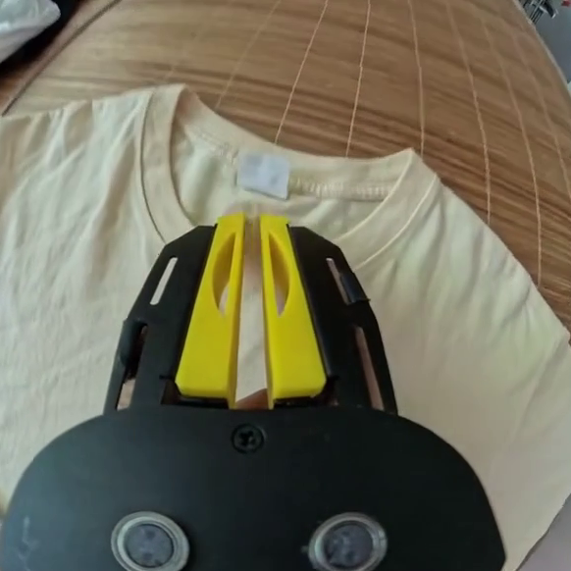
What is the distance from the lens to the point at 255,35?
0.201 meters

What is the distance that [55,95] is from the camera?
17.6 centimetres

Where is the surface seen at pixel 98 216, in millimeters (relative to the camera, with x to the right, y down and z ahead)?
(-135, -45, 163)

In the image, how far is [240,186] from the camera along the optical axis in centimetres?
17.4

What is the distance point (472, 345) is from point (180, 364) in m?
0.201

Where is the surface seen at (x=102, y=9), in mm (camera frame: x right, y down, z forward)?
(-264, -390, 197)

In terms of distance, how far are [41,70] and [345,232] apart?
41.4cm

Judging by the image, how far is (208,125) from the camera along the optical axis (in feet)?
0.582

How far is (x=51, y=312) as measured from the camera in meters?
0.154

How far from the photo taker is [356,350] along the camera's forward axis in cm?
7.4

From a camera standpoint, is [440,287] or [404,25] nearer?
[440,287]

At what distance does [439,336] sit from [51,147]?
351 millimetres

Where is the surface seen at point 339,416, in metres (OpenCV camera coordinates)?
(0.012, 0.028, 0.056)

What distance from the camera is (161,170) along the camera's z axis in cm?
17.0

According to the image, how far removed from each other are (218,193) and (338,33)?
0.236m

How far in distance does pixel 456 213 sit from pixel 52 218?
314 mm

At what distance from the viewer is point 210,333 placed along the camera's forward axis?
73 mm

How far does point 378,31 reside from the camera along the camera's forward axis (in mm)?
215

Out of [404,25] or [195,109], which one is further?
[404,25]

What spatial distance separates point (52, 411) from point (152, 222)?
0.166 metres

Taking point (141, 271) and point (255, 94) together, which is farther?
point (255, 94)
